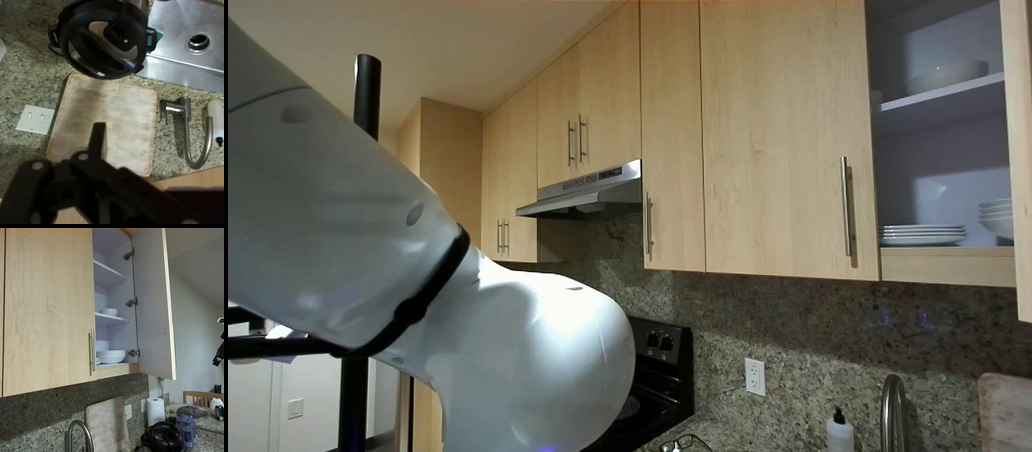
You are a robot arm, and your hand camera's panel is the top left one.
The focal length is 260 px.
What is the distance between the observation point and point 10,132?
3.198 ft

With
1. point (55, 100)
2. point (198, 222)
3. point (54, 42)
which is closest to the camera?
point (198, 222)

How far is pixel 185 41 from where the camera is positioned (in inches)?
41.51

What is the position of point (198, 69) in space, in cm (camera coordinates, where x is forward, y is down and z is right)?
(114.8, -19.3, 39.5)

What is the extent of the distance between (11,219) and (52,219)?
0.035 meters

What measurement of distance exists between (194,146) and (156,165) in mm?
208

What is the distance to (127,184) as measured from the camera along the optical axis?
0.294 ft

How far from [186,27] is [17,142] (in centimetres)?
78.1

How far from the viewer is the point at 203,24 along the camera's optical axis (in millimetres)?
980

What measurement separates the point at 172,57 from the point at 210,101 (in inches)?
10.19

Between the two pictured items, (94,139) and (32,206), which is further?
(94,139)

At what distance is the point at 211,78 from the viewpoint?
113.4 cm

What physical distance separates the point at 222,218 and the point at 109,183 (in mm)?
39

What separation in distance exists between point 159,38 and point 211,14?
221mm

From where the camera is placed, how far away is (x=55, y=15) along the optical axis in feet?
2.834

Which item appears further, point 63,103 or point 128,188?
point 63,103

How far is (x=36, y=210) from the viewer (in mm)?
87

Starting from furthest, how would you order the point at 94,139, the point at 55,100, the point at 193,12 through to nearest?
the point at 55,100 → the point at 193,12 → the point at 94,139

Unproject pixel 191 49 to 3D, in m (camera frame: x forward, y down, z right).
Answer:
(1.084, -0.270, 0.343)

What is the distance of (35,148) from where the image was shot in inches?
37.50

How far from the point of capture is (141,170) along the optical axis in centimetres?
92.7

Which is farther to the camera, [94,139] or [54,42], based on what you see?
[54,42]

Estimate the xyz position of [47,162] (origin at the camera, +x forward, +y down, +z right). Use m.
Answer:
(0.112, 0.021, -0.027)
